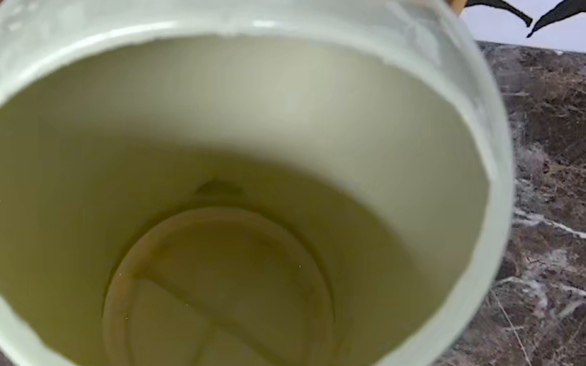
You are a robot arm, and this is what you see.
What depth does the camera see the point at (560, 175) at? Reply in plain English. Roughly 408 millimetres.
Report the depth value at the point at (559, 264). Reply in plain English. That's 374 millimetres.
Could you work out the distance between the point at (560, 175) and the point at (547, 165)? Reply in plain English. My estimate is 11 millimetres.
the depth at the point at (560, 279)? Reply in plain English. Approximately 369 millimetres.
For this image, determine the depth of the point at (550, 324). Reply in plain English. I'd estimate 352 millimetres.
So how far away from us is the point at (563, 102) in this picture? Reply in plain English. The depth is 440 millimetres.
Depth reading at the point at (547, 165)? Reply in plain English. Roughly 411 millimetres.
